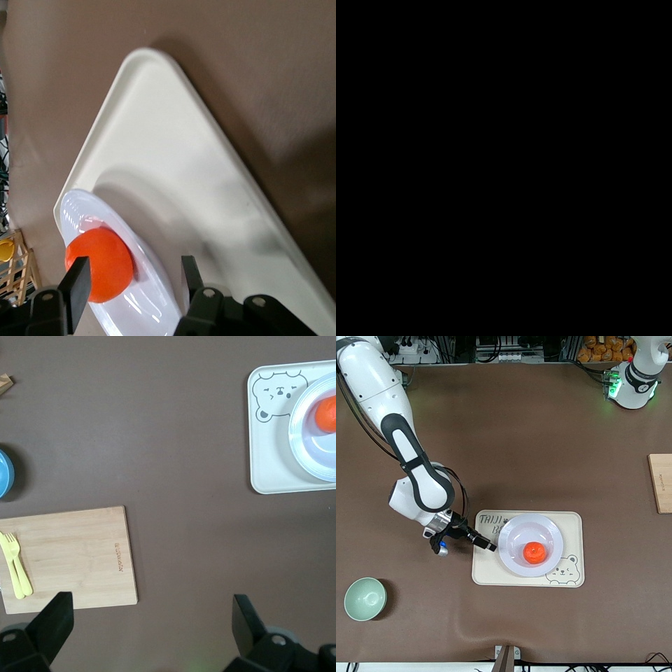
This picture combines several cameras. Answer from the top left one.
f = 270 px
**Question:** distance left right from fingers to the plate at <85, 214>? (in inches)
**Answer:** 2.3 to the left

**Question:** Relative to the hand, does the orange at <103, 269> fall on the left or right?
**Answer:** left

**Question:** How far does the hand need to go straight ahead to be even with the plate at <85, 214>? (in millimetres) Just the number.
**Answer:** 119

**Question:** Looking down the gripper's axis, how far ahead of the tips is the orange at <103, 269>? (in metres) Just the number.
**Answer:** 0.076

